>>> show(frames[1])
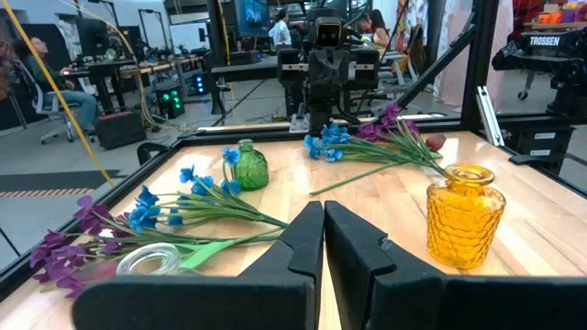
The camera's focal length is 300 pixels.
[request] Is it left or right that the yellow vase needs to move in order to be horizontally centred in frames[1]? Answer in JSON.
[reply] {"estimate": "left"}
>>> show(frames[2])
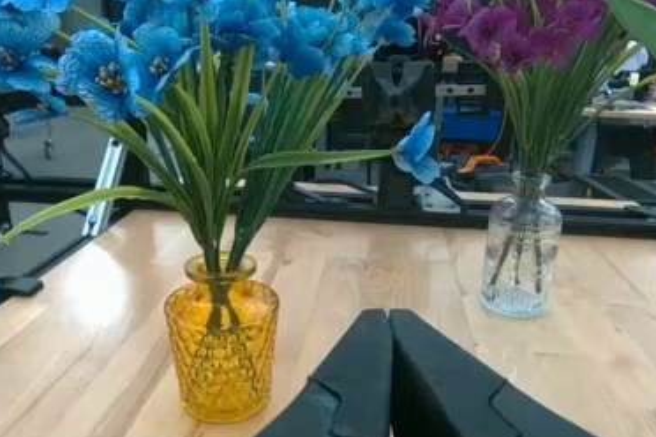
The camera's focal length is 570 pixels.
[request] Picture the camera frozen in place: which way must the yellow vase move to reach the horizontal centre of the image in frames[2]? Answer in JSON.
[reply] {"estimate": "right"}
